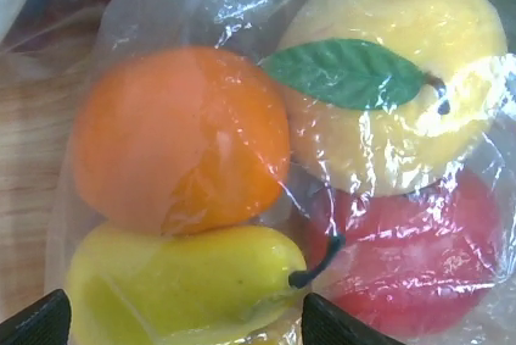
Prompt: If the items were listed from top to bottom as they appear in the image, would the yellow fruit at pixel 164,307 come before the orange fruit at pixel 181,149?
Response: no

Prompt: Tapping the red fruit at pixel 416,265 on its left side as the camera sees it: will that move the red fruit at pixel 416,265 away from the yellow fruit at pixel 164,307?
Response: yes

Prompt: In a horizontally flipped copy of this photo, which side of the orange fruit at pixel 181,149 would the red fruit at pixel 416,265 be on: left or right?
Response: left

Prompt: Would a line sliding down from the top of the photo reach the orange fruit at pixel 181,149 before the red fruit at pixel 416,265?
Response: yes

